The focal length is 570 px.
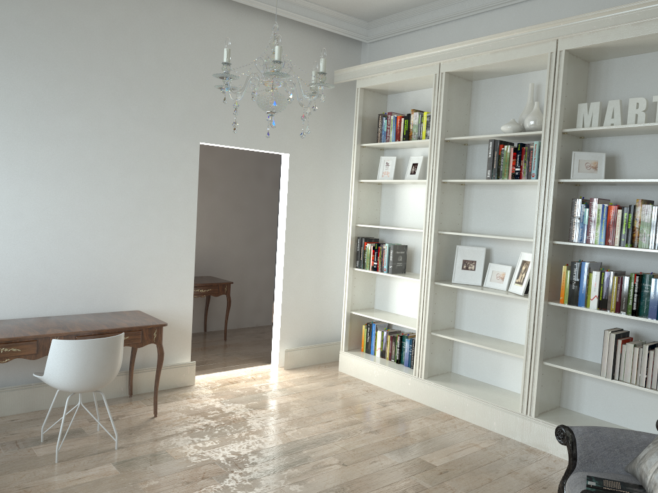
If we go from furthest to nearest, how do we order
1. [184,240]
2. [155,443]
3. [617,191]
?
1. [184,240]
2. [617,191]
3. [155,443]

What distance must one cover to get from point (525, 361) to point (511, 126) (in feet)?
5.41

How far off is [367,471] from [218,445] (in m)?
0.95

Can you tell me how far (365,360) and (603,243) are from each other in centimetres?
231

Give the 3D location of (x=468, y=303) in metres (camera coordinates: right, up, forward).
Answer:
(1.15, -0.47, 4.71)

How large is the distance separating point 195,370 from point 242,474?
6.78 feet

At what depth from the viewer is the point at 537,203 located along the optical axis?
150 inches

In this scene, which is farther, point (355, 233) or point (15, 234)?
point (355, 233)

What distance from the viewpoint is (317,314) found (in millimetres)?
5626

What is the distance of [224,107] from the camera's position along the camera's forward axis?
4.78 metres

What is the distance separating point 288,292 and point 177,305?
1115 mm

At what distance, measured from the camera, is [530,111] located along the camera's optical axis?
4133 mm

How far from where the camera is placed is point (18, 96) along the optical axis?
3802 mm

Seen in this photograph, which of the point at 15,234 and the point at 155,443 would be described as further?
the point at 15,234

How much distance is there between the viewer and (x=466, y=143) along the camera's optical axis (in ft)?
15.1

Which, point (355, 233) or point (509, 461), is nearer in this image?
point (509, 461)

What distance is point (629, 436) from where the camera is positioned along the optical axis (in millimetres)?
2565

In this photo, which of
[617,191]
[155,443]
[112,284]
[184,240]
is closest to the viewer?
[155,443]

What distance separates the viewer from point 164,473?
10.4ft

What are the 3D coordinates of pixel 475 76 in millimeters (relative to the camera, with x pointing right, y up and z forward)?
(1158, 1345, 4494)

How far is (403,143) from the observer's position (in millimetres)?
4849

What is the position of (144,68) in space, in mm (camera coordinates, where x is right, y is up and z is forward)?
(-1400, 1352, 4320)

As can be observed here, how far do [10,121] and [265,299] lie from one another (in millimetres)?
3923
